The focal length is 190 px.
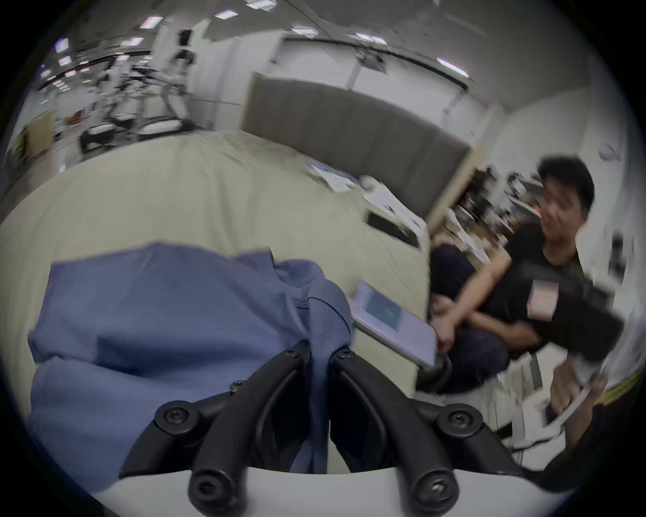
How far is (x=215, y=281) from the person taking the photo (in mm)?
154

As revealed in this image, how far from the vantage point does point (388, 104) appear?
544 millimetres

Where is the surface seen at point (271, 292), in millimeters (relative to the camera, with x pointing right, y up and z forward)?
(-43, -28, 156)

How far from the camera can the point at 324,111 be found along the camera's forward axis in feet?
2.129

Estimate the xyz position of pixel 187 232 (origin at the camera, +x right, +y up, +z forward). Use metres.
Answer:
(-0.198, 0.040, 0.233)

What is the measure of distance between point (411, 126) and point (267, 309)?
75.8 cm

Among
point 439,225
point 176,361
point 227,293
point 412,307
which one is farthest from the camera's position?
point 439,225

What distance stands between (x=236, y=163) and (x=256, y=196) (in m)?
0.222

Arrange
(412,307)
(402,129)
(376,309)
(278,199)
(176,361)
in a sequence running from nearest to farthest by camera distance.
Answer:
(176,361) → (376,309) → (412,307) → (278,199) → (402,129)

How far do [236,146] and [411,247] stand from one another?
0.713m

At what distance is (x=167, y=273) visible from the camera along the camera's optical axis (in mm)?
143

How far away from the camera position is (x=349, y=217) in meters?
0.436

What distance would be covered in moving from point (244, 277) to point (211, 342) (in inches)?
2.63

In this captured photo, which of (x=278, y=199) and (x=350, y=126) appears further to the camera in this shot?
(x=350, y=126)

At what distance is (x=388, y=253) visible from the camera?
38.2 centimetres

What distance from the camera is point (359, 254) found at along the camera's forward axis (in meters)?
0.343

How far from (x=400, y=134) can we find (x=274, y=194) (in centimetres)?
54.1

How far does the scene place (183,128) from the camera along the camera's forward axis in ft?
4.773

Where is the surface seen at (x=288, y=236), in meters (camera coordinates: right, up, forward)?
(-0.056, 0.037, 0.309)

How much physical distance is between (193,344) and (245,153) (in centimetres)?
65.1

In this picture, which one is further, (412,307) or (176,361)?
(412,307)

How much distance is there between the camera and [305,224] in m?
0.353

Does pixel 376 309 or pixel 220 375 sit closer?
pixel 220 375
